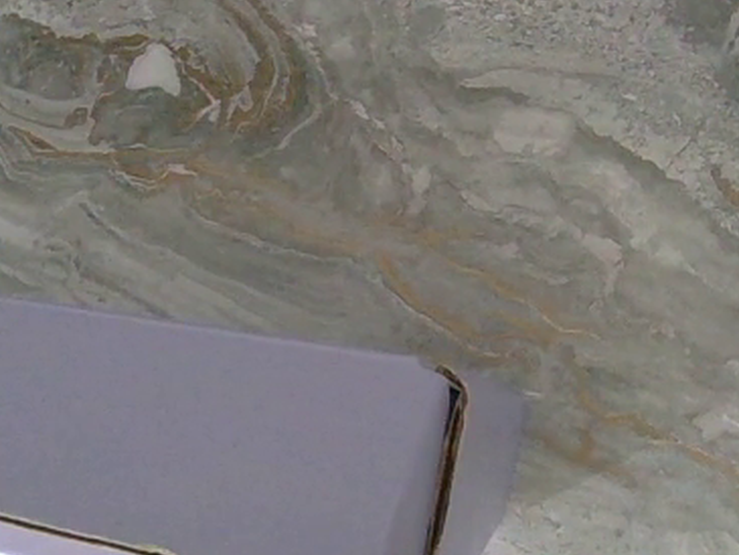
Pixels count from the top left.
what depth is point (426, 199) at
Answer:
That's 254 millimetres.
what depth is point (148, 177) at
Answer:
That's 279 millimetres.
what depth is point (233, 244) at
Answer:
That's 268 millimetres.
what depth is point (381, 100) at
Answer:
That's 261 millimetres.
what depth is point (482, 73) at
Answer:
That's 254 millimetres.
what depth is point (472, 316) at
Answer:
That's 246 millimetres.
